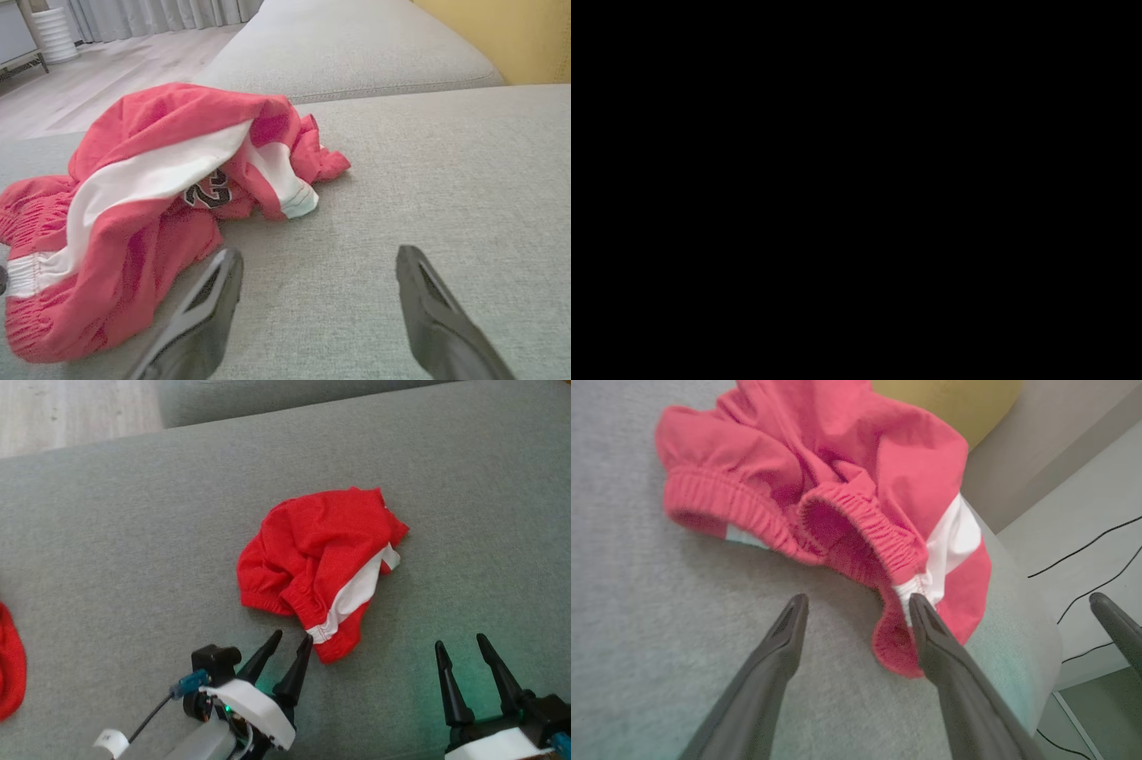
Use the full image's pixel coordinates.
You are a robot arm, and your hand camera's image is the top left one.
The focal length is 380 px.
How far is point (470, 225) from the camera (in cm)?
22.6
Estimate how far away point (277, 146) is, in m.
0.24
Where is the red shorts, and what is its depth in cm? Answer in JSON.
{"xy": [128, 260], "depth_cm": 17.9}
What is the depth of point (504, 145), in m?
0.30
